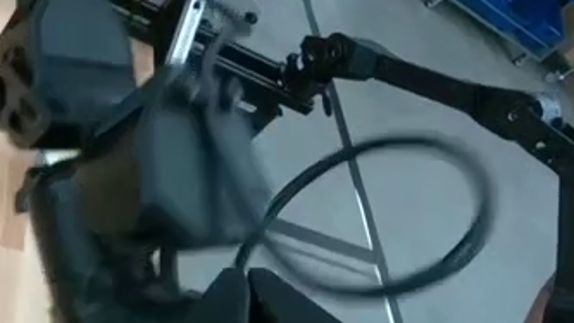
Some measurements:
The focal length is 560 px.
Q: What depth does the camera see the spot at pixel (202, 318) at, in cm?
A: It's 8.0 centimeters away.
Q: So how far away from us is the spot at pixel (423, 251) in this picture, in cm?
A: Its depth is about 260.6 centimeters.
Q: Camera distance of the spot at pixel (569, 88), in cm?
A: 483.9 centimeters, roughly.
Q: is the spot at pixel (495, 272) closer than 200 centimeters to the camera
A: No
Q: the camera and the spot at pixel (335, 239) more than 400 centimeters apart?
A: No
